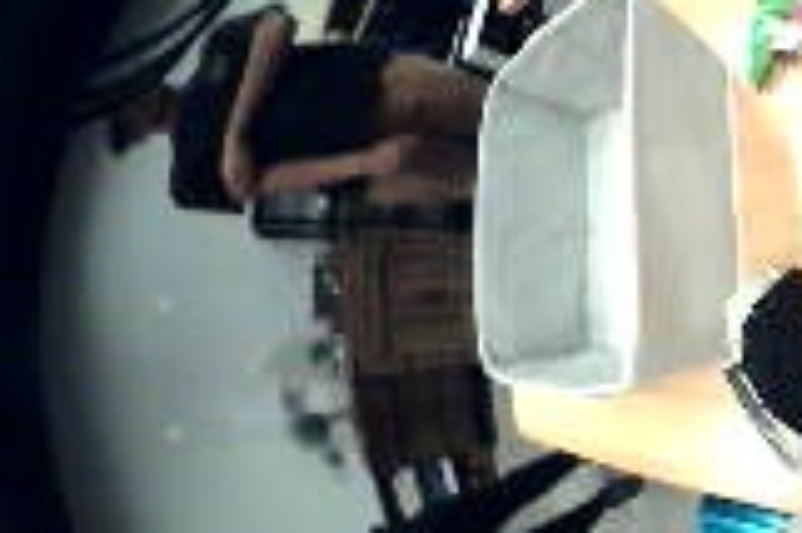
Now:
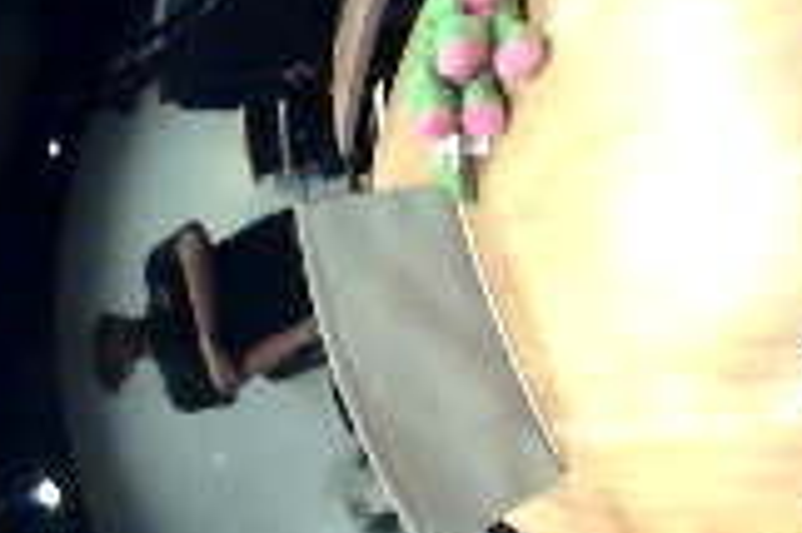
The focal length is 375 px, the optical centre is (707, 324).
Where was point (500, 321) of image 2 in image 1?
[737, 189]
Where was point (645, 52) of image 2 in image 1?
out of view
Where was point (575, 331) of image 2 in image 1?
out of view
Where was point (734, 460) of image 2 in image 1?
out of view
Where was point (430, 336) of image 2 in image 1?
[698, 164]
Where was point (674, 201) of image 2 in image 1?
out of view
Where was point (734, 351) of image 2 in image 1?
out of view
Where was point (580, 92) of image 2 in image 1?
out of view
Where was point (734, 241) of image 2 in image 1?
out of view
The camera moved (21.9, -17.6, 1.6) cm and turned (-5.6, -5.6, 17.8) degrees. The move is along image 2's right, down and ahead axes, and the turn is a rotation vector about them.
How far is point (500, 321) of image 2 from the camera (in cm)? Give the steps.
Same point in image 1: (737, 189)
Lens distortion: too large to triangulate
Depth by eye: about 34.2 cm
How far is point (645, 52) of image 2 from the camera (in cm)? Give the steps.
Same point in image 1: out of view, so can't triangulate
Depth by eye: about 16.6 cm
